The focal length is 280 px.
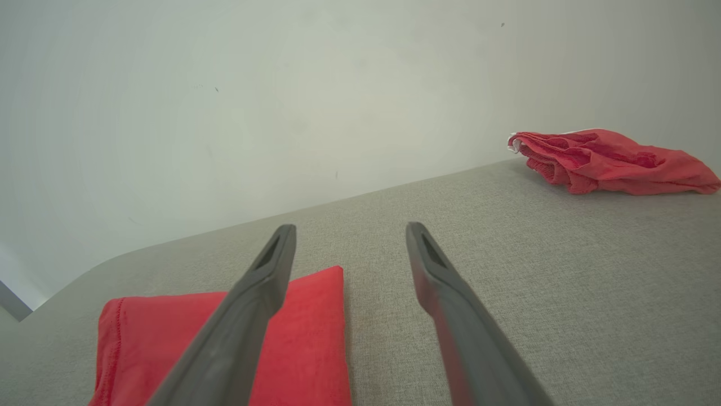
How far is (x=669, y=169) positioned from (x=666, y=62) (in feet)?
1.51

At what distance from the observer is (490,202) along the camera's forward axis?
0.34 meters

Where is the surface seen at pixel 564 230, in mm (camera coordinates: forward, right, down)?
(263, 195, 6)

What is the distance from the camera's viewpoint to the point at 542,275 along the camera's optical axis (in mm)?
226

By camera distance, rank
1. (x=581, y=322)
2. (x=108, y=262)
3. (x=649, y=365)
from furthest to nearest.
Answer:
(x=108, y=262) > (x=581, y=322) > (x=649, y=365)

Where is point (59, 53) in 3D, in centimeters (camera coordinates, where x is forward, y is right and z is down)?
(55.8, -65.9, -37.4)

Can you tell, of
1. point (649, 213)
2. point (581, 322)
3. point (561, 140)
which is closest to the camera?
point (581, 322)

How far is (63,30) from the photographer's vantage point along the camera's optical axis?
0.54 m

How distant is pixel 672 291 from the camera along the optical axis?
18.7 cm

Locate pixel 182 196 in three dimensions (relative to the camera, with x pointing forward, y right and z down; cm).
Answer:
(69.7, -45.5, -7.2)

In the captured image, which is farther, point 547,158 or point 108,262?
point 108,262

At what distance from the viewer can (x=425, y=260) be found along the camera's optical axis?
0.289ft

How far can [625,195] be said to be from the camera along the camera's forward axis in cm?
28.7

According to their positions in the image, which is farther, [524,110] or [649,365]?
[524,110]

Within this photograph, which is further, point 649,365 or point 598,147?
point 598,147

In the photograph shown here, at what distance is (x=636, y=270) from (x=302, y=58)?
0.60 m

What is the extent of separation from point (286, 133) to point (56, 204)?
2.353ft

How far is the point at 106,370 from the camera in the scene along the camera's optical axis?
0.680ft

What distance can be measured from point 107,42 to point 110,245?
540mm

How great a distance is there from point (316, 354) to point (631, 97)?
2.482ft

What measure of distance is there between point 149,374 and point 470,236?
0.991ft

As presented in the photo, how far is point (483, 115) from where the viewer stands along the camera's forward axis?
57.0 centimetres

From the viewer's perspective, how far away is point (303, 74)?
1.823 ft
